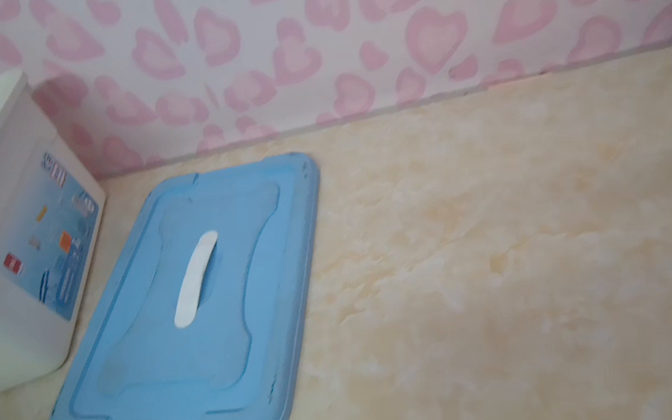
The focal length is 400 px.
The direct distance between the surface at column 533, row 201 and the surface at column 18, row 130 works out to 0.547 metres.
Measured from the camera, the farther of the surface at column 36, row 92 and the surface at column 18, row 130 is the surface at column 36, row 92.
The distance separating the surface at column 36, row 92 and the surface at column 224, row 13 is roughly 0.305 metres.
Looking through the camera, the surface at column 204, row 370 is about 0.347 metres away.
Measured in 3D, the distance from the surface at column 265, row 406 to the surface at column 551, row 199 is 0.310 metres.
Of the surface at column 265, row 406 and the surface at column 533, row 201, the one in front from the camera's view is the surface at column 265, row 406.
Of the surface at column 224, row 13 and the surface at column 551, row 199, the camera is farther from the surface at column 224, row 13.
